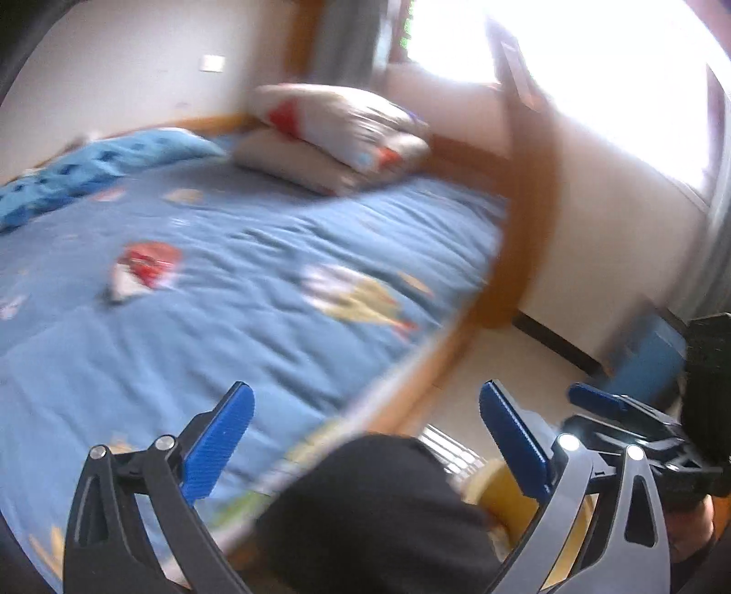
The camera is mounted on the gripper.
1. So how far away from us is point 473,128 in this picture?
82.8 cm
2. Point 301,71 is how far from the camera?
107.5 cm
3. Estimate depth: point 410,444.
19.7 cm
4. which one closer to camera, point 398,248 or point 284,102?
point 398,248
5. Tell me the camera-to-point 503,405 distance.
8.9 cm
